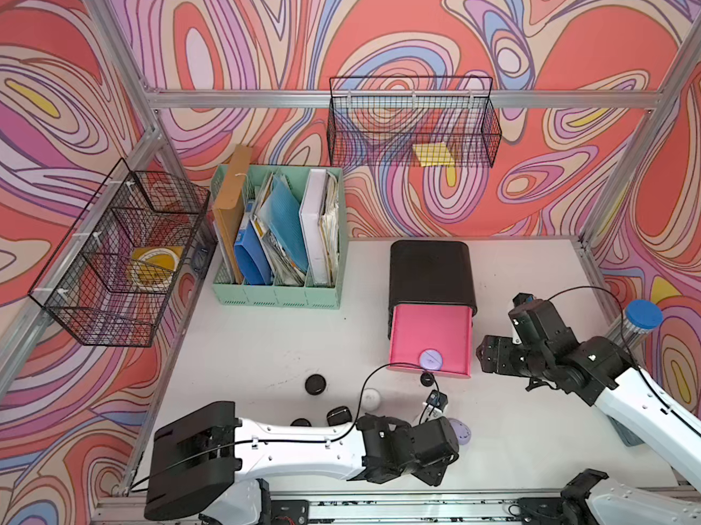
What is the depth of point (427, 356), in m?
0.846
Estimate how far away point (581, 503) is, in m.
0.648
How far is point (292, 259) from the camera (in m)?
1.005
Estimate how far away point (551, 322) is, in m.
0.576
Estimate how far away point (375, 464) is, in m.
0.548
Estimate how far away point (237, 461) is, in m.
0.427
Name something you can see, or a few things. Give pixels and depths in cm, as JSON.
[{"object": "blue folder", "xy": [253, 263], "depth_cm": 95.1}, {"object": "green file organizer box", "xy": [292, 254], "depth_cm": 99.9}, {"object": "white binder", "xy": [317, 266], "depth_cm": 104.7}]
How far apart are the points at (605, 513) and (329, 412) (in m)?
0.529
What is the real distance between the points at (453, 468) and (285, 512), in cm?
34.3
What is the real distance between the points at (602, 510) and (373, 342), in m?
0.566
